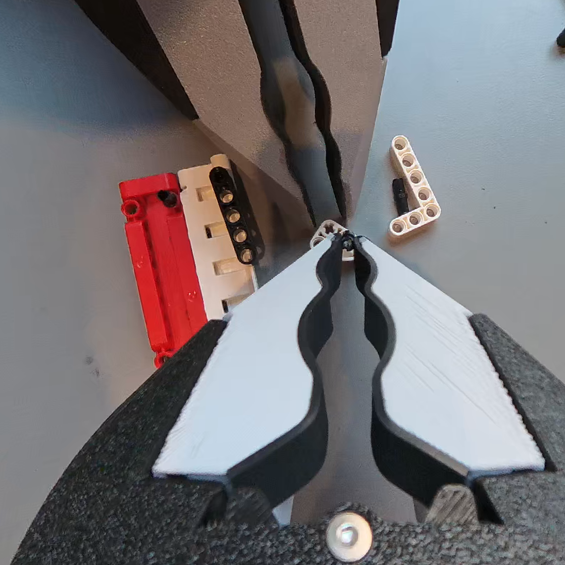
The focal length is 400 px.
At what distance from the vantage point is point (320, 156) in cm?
17.7

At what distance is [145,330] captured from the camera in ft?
0.608

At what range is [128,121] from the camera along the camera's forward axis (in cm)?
19.0

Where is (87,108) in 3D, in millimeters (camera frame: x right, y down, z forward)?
(-82, -77, 193)

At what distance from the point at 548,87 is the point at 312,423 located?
7.33 inches

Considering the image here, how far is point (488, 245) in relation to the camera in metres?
0.164

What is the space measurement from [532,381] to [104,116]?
7.73 inches

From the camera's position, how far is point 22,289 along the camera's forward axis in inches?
7.63

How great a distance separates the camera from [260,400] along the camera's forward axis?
0.077 meters

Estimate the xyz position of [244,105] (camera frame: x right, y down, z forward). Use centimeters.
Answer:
(-1.0, -5.5, 12.8)

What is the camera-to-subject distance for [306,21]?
4.57 inches

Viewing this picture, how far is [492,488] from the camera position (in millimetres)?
56

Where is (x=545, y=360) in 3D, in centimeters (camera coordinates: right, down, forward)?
(11.7, 3.5, 15.8)

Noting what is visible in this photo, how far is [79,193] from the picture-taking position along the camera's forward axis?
192mm
